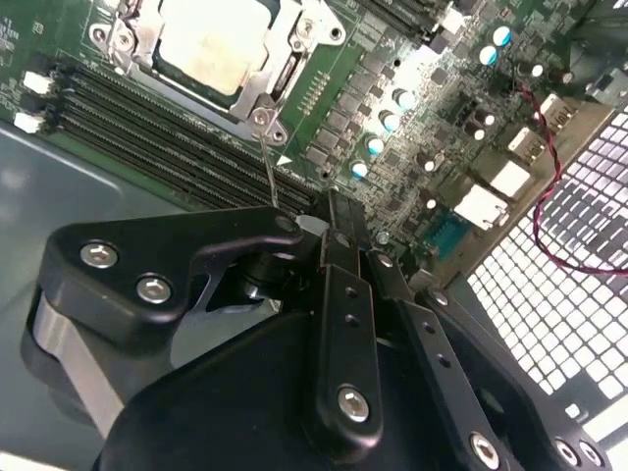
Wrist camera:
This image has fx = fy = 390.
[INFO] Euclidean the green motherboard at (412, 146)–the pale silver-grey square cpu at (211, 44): 11.2 cm
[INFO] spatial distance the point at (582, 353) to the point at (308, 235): 10.4 cm
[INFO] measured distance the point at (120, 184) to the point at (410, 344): 18.6 cm
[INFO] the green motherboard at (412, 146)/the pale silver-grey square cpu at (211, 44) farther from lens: the green motherboard
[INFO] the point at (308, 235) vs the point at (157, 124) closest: the point at (308, 235)
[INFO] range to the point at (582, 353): 13.3 cm
